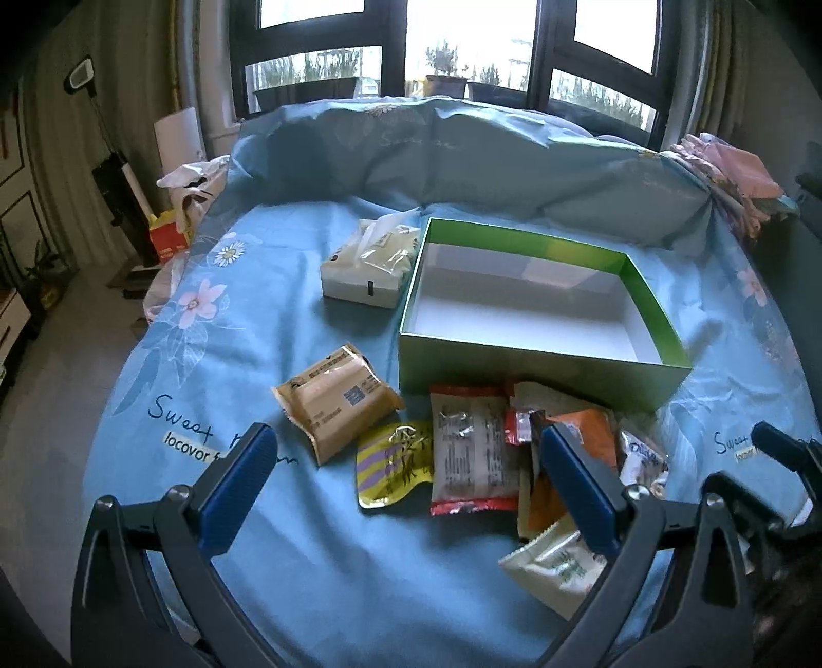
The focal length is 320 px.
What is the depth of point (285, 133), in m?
0.54
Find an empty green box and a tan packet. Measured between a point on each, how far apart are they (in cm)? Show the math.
Empty green box: at (535, 355), depth ≈ 21.6 cm
Tan packet: at (337, 404), depth ≈ 23.1 cm
Gap in the image plane ≈ 15.0 cm
Depth gap = 23.1 - 21.6 = 1.5 cm
Distance = √(gap in the image plane² + depth gap²) = √(15.0² + 1.5²) = 15.1 cm
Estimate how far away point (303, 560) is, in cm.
16.2
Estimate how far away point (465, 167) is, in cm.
53.7
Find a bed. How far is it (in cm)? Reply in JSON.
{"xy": [360, 555], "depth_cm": 16.9}
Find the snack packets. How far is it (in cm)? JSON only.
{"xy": [473, 452], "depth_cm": 20.0}
